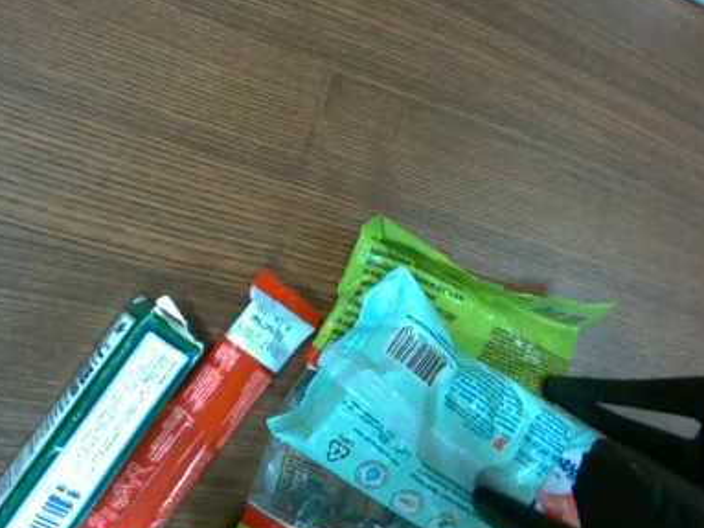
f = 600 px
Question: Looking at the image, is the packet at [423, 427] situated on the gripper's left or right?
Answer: Right.

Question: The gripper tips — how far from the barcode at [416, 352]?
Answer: About 14 cm.

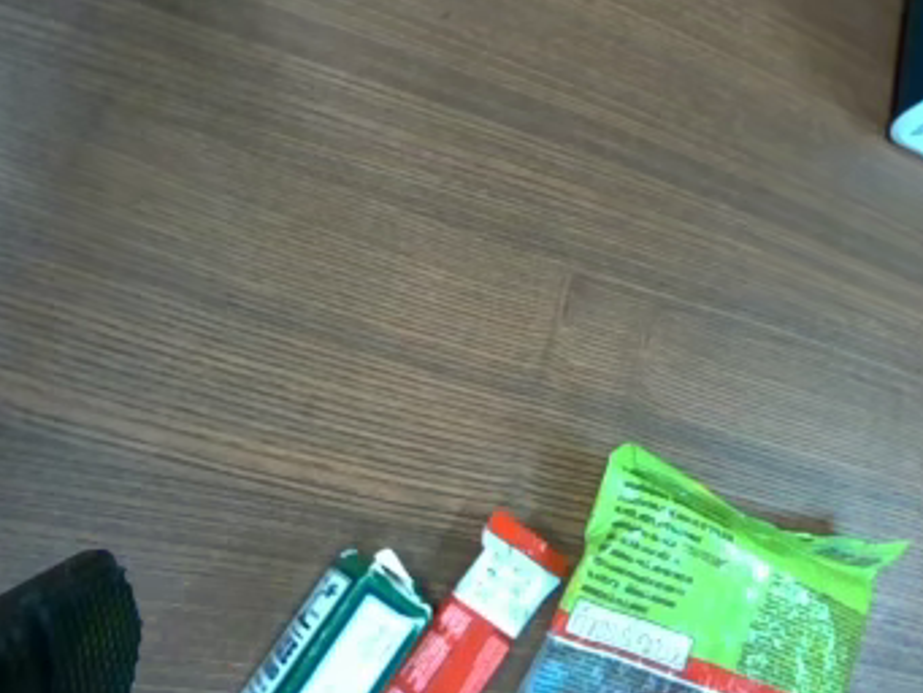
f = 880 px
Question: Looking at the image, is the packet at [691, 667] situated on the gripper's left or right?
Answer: Right.

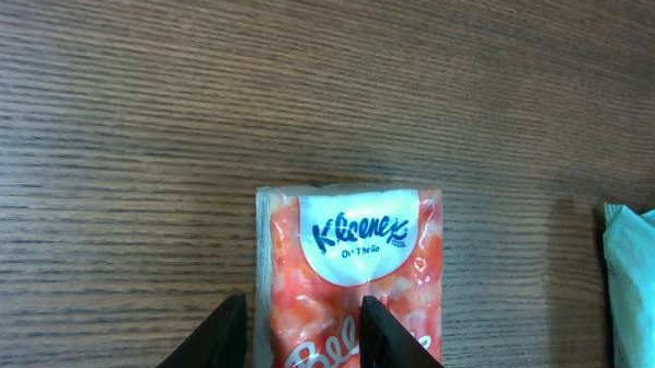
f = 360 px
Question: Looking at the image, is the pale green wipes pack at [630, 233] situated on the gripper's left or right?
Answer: Right.

